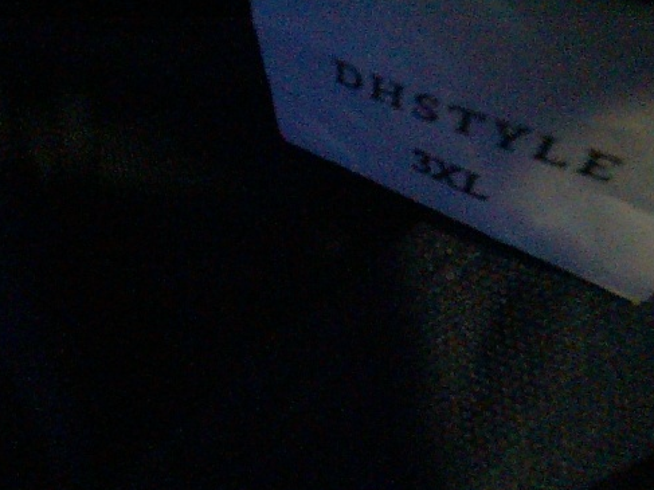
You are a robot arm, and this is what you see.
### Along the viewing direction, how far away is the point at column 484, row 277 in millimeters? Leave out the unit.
71

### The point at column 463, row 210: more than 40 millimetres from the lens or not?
Yes.

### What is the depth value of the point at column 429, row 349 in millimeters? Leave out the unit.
70

